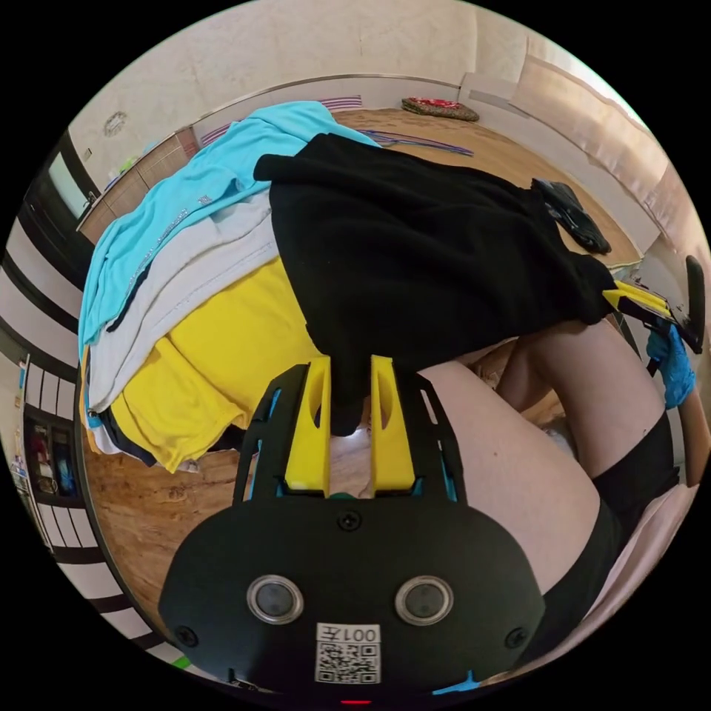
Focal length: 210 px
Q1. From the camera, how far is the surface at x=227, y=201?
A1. Approximately 21.8 cm.

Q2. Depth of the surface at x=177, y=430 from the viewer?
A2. That's 19.3 cm.

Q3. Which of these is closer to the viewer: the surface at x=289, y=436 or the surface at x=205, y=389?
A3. That would be the surface at x=289, y=436.

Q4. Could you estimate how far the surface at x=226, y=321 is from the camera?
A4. Its depth is about 19.2 cm.

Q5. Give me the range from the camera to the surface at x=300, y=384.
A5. The camera is 9.8 cm from the surface at x=300, y=384.

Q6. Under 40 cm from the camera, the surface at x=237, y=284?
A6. yes

